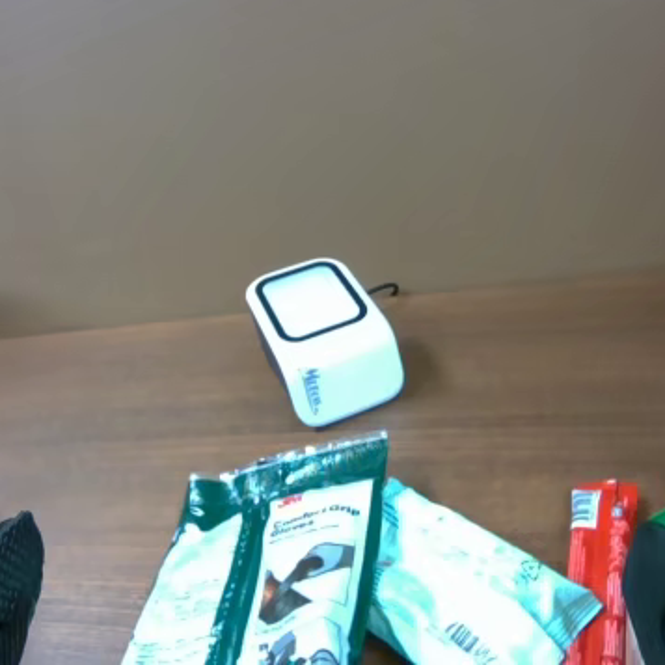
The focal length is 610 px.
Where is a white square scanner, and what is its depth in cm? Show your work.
Pixel: (328, 339)
Edges: (269, 361), (383, 315)
Apparent size = sqrt((383 - 269)^2 + (361 - 315)^2) = 123 px
Actual size: about 9.2 cm
Distance = focal length * actual size / apparent size = 610 * 9.2 / 123 = 45.6 cm
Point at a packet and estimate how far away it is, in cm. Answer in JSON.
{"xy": [261, 589], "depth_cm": 29.2}
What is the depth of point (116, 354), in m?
0.65
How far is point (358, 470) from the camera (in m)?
0.35
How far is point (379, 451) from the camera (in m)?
0.35
